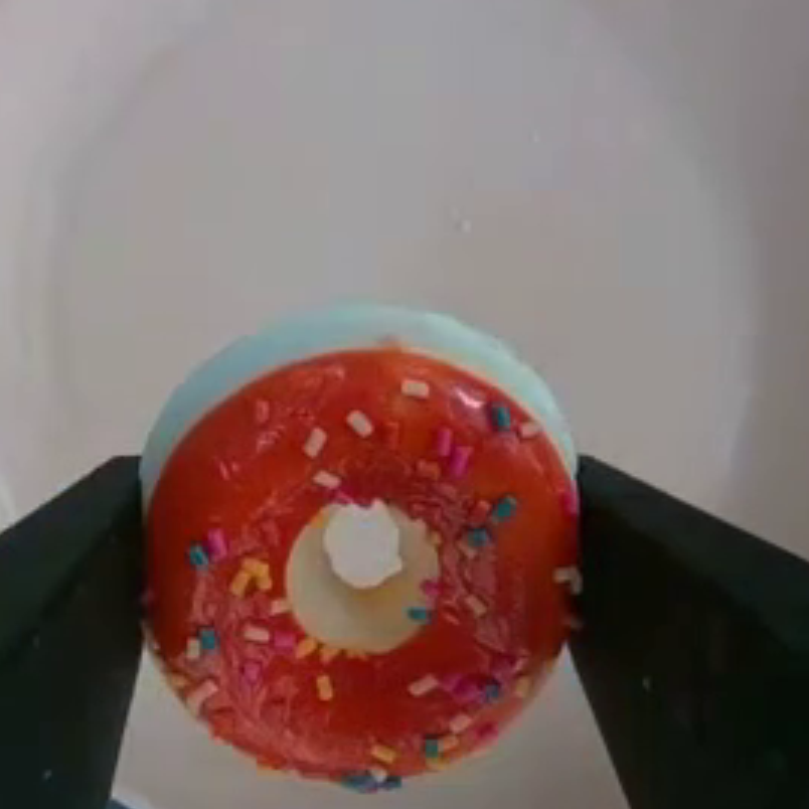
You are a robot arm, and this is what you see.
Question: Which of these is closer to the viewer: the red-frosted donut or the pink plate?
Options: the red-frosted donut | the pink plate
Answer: the red-frosted donut

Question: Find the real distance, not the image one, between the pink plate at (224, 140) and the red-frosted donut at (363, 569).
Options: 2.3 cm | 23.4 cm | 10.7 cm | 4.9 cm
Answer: 10.7 cm

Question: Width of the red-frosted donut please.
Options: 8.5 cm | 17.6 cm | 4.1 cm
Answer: 4.1 cm

